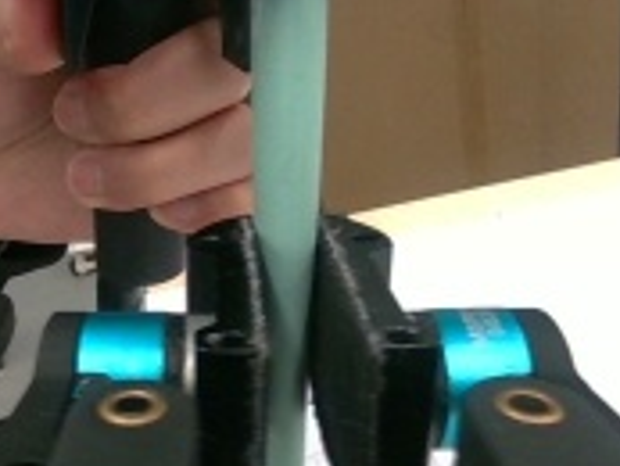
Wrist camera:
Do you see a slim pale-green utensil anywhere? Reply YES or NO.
YES

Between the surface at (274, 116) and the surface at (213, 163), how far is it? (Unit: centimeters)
12.2

